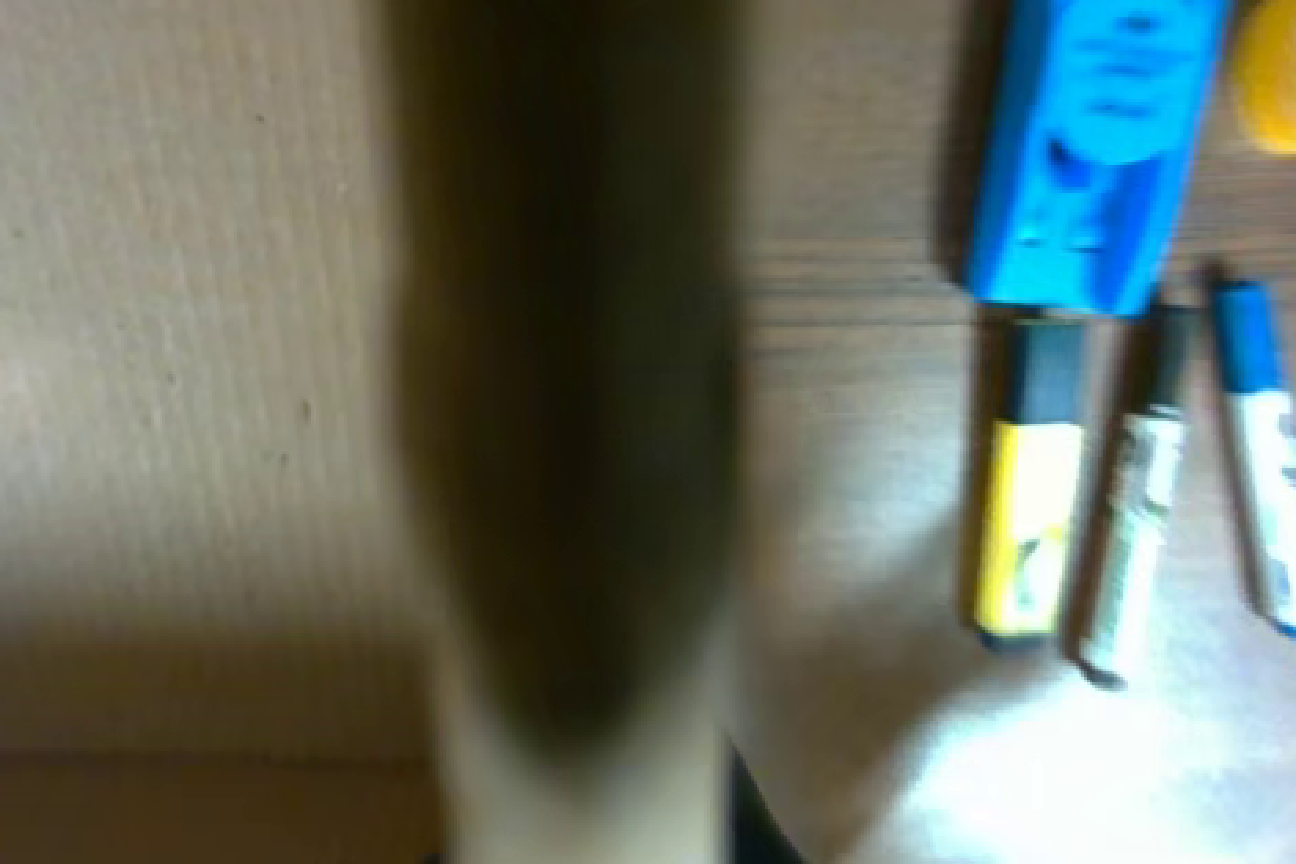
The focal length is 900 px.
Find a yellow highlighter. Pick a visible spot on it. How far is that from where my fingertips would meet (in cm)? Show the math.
Where the fingertips would meet: pixel (617, 698), depth: about 9.5 cm
Yellow highlighter: pixel (1035, 452), depth: about 29.2 cm
Forward = object depth - fingertip depth = 29.2 - 9.5 = 19.7 cm
Right of the fingertips: about 13.5 cm
Down from the fingertips: about -1.1 cm
Total distance = sqrt(forward^2 + right^2 + down^2) = sqrt(19.7^2 + 13.5^2 + (-1.1)^2) = 23.9 cm
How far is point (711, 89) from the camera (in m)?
0.267
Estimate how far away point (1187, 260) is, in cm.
30.4
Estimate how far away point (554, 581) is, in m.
0.287
